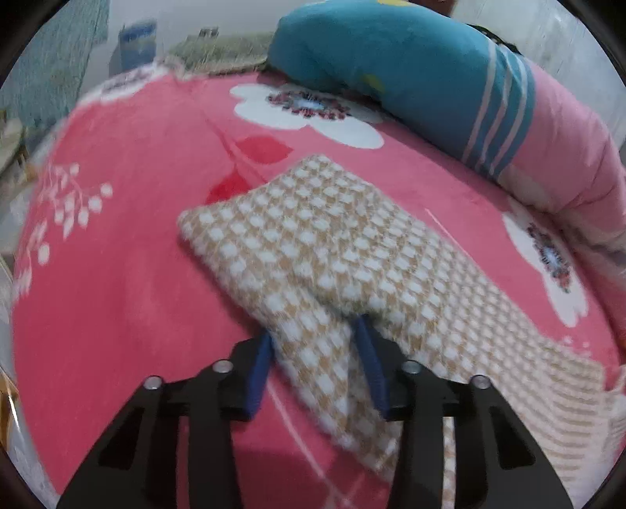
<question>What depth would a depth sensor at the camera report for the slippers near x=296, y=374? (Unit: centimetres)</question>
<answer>Can't see any slippers</answer>
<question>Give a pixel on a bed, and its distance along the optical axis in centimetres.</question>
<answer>x=117, y=293, 9.7 centimetres</answer>
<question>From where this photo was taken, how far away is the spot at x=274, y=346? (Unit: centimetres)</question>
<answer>10.2</answer>
